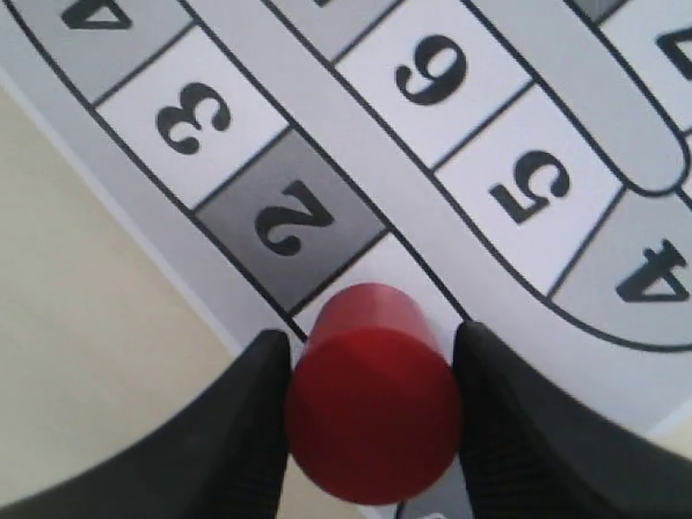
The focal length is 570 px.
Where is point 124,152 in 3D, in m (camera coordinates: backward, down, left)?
(-0.191, -0.036, 0.074)

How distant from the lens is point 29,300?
0.20m

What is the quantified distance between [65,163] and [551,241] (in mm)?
162

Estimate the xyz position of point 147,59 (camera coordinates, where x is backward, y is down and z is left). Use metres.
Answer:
(-0.188, -0.066, 0.066)

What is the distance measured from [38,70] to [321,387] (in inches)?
6.07

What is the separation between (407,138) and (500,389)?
0.12 m

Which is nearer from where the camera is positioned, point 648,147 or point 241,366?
point 241,366

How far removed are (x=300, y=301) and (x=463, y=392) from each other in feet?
0.30

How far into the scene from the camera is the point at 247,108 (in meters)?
0.19

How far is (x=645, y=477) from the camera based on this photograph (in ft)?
0.20

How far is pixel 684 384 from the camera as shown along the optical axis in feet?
0.61

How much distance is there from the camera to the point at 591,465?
0.07 m

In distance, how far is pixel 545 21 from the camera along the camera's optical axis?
7.09 inches

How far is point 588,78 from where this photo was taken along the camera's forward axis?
0.18m

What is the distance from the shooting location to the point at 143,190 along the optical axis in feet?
0.63

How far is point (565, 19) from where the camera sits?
0.18m

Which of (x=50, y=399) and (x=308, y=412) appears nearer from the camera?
(x=308, y=412)

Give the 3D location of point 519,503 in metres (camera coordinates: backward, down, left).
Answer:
(-0.078, 0.032, -0.023)

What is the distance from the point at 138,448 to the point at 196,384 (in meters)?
0.12

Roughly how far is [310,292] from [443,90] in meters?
0.08

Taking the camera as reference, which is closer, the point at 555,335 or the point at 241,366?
the point at 241,366
